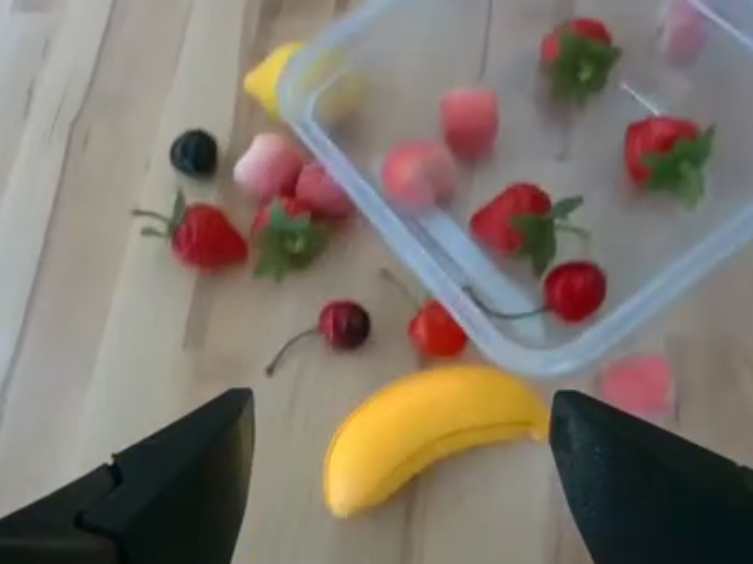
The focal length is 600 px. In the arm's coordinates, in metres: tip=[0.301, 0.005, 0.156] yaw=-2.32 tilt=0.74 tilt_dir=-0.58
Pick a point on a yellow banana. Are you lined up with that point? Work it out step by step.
Yellow banana: at (427, 425)
Going straight down, the gripper lands at: (433, 489)
Gap right in the picture ≈ -0.001 m
Gap up in the picture ≈ 0.021 m
Picture right, in the arm's axes = (cos(yaw), sin(yaw)) = (cos(-2.32), sin(-2.32)) = (-0.681, -0.732)
Picture up, in the arm's axes = (-sin(yaw), cos(yaw)) = (0.732, -0.681)
Move = gap right * picture right + gap up * picture up = -0.001 * (-0.681, -0.732) + 0.021 * (0.732, -0.681) = (0.016, -0.014) m
Target = tip + move = (0.301, 0.005) + (0.016, -0.014) = (0.317, -0.009) m
Length of the move = sqrt(0.016^2 + (-0.014)^2) = 0.021 m
Lined up (within 0.02 m)? 0.021 >= 0.02, so no
